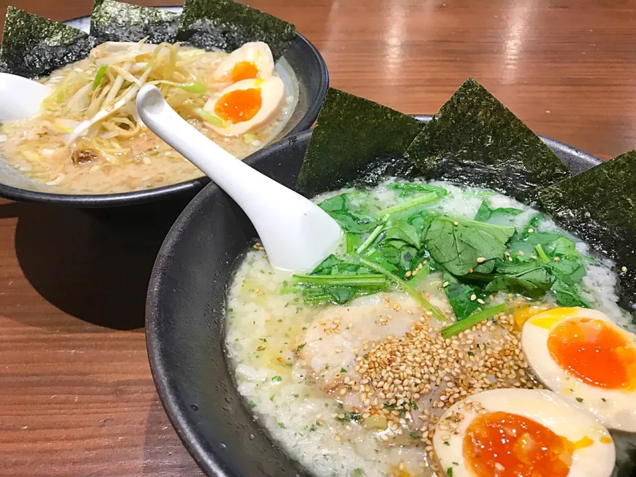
### Is the soft-boiled egg half located at (245, 105) farther from the camera than the green spinach leaf located at (464, 242), or is it the other way around?
the soft-boiled egg half

### Please tell me whether the white plastic spoon located at (250, 190) or pixel (355, 159) is farther from the camera.
pixel (355, 159)

### How much more depth does pixel (371, 40) have than pixel (493, 269)?
roughly 11.0 in

